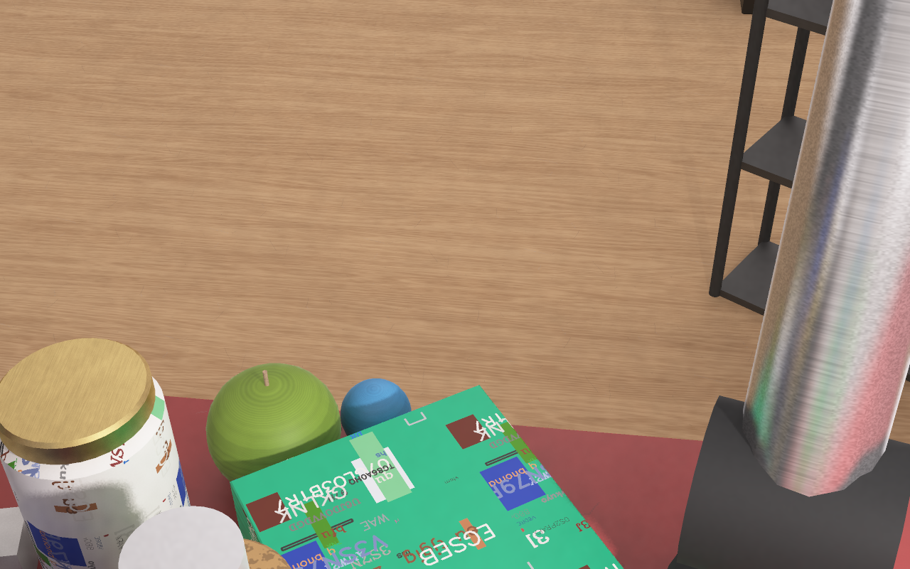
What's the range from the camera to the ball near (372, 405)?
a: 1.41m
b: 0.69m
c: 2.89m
b
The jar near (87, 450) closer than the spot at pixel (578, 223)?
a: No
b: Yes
b
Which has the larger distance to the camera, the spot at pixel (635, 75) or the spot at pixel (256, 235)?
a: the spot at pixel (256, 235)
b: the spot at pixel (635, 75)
b
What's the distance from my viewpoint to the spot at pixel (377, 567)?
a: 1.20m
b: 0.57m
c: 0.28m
b
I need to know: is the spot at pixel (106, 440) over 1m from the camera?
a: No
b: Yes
a
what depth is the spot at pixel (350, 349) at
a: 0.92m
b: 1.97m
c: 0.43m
b
